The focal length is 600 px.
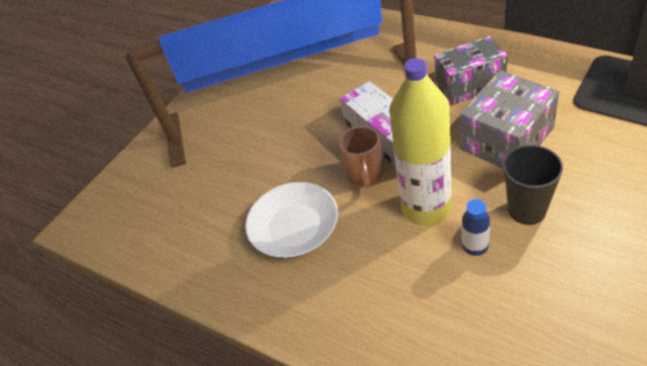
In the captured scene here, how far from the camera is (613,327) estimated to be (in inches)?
33.06

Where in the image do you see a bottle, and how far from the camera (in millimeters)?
(421, 147), 872 millimeters

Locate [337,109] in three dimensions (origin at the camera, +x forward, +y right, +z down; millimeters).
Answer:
(1251, 29, -154)

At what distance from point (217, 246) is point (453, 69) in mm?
558

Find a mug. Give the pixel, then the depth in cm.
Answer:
(365,161), 104.1 cm

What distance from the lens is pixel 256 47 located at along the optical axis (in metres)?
1.144

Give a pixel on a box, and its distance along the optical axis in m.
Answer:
(507, 117), 1.020 m

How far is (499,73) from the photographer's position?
1.096 metres

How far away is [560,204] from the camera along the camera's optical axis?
99.4cm

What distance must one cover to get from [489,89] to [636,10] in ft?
0.923

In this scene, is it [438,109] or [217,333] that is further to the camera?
[217,333]

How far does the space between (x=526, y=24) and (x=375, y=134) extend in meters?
0.390

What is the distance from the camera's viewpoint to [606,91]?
3.722 ft

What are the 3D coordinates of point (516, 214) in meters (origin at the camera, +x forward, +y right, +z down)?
(0.967, 0.318, 0.051)

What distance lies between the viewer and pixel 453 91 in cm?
117.1

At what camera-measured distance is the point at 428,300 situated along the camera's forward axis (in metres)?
0.922

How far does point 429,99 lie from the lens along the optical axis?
83.1cm

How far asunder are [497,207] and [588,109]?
294 mm
